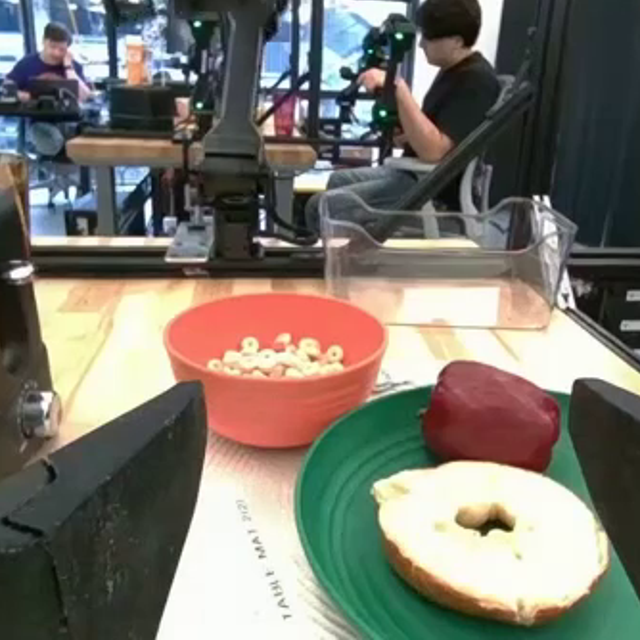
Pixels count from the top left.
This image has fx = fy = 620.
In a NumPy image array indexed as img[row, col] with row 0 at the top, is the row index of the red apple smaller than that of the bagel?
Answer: yes
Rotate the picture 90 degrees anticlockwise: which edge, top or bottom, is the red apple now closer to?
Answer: top
